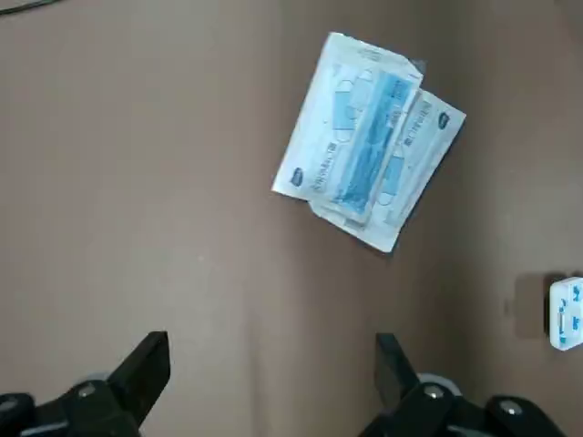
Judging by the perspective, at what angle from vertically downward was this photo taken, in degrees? 6 deg
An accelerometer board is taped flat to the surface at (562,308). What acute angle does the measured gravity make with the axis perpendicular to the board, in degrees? 3 deg
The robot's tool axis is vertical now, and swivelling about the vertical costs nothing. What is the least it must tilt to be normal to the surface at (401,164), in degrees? 9 deg
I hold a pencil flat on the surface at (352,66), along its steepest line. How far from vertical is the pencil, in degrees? 77 deg
